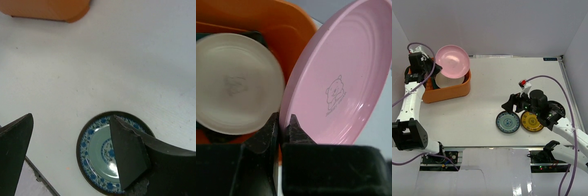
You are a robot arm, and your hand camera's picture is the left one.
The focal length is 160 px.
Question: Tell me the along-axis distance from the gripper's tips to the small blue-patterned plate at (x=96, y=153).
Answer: 3.7 centimeters

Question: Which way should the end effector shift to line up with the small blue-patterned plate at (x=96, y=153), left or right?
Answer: right

